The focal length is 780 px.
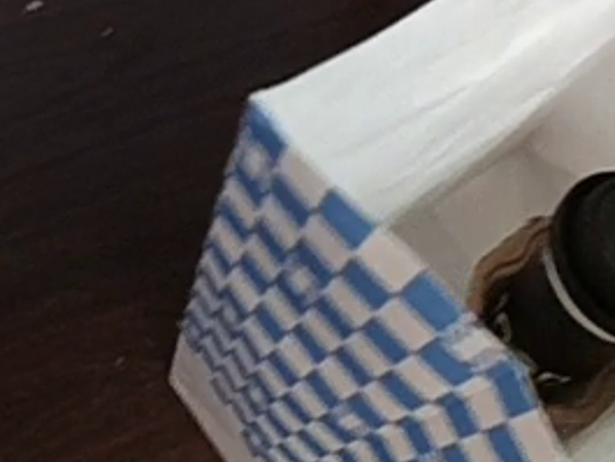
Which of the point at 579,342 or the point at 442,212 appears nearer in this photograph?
the point at 579,342

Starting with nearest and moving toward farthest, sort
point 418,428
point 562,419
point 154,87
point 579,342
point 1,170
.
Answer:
point 418,428 < point 579,342 < point 562,419 < point 1,170 < point 154,87

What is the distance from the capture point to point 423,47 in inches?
7.47

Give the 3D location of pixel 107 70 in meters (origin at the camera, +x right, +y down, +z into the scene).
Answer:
(-0.126, -0.100, 0.474)

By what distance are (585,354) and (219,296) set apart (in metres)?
0.207

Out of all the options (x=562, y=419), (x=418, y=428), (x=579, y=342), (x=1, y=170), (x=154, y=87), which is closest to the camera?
(x=418, y=428)

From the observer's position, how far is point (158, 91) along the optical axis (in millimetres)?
476

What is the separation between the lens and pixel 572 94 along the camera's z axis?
0.449 meters

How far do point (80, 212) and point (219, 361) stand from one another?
0.624ft

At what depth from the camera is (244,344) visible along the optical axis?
244mm

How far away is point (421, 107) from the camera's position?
0.758 feet

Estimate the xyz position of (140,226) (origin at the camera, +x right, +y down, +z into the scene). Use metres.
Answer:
(-0.095, -0.002, 0.437)

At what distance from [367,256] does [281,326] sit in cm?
6.0

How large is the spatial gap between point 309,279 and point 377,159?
75 mm

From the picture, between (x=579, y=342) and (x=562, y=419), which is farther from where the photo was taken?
(x=562, y=419)

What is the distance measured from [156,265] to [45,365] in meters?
0.084

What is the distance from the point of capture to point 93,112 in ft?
1.512

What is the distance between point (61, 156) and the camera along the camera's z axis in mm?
444

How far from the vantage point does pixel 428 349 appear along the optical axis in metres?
0.161

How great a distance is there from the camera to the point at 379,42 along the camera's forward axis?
0.554 ft

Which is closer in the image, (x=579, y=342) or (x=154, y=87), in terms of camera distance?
(x=579, y=342)

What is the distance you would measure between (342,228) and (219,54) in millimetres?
362

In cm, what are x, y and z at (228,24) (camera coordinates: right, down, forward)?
(-5.2, -13.8, 50.7)
